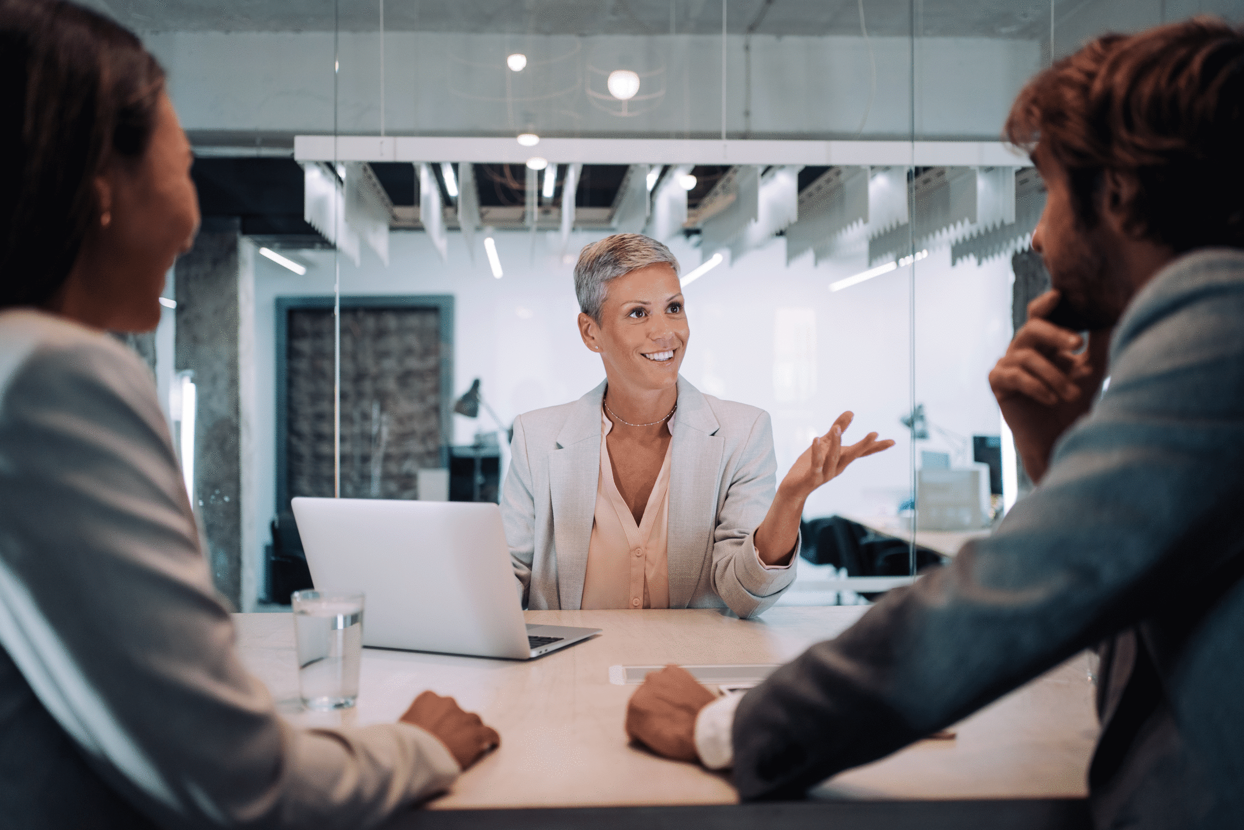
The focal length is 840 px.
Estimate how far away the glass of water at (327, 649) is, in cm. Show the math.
Endpoints: (328, 591), (323, 710)
Real size ≈ 16.8 cm
Size in the image = √((328 - 323)² + (710 - 591)²) = 119 px
Depth = focal length · real size / size in the image = 840 · 16.8 / 119 = 118.6 cm
